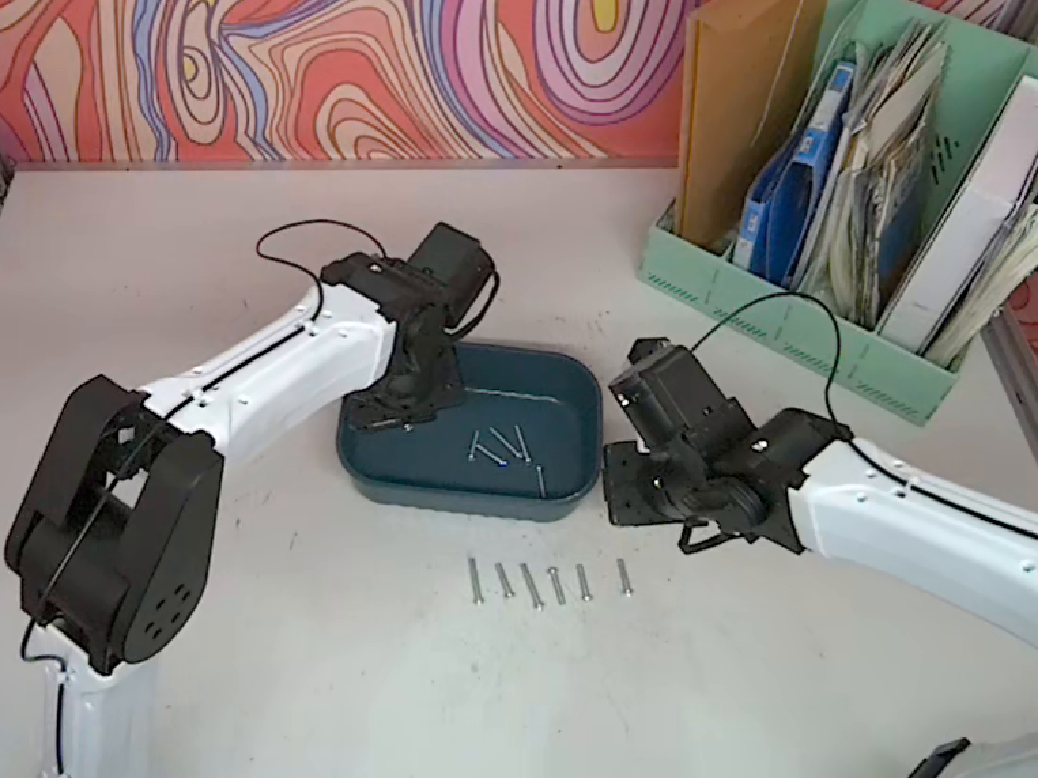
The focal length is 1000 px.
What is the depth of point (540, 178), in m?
1.256
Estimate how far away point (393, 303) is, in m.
0.671
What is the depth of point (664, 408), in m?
0.692
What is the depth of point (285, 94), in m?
1.194
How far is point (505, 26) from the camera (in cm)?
113.2
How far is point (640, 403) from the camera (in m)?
0.703
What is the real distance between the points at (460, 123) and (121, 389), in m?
0.768
